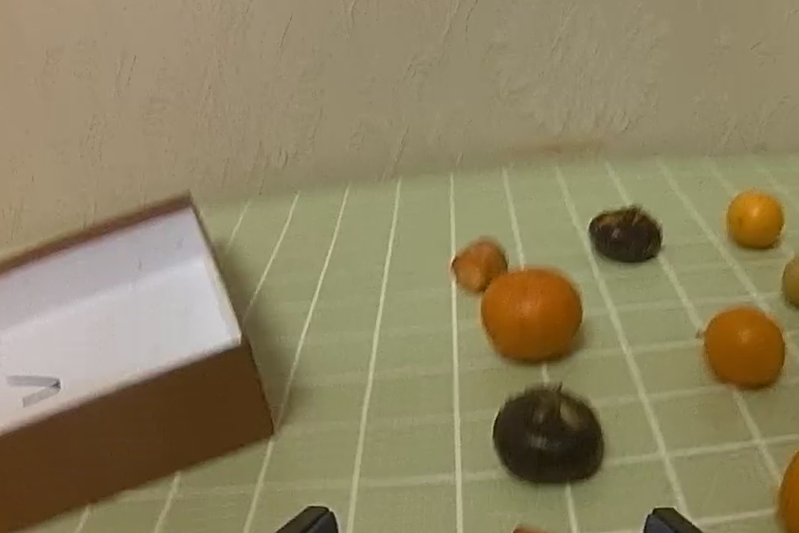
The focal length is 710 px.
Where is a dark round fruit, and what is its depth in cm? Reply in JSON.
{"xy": [625, 234], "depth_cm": 36.9}
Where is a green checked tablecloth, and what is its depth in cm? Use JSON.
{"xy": [369, 394], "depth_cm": 29.9}
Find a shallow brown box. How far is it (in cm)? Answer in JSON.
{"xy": [9, 365], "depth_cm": 33.8}
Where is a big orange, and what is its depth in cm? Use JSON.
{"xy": [532, 313], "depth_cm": 29.0}
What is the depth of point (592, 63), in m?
0.499
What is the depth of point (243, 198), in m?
0.535
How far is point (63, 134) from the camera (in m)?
0.485
